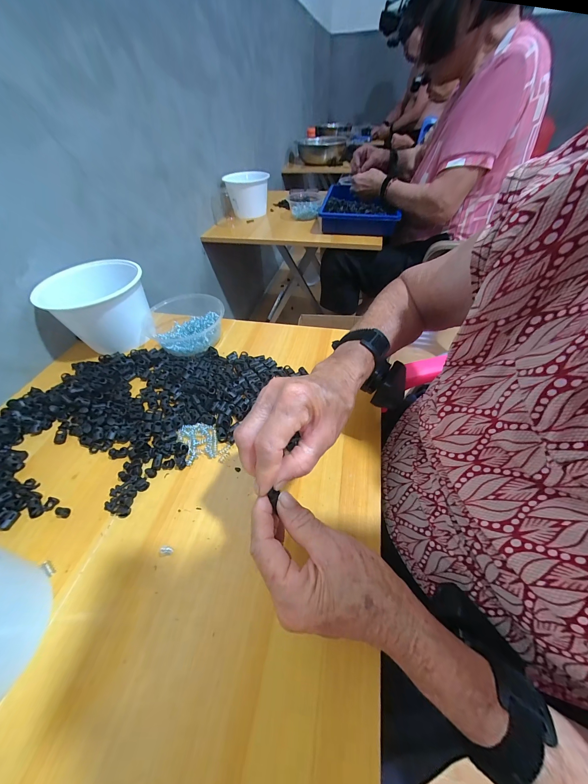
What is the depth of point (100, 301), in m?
0.418
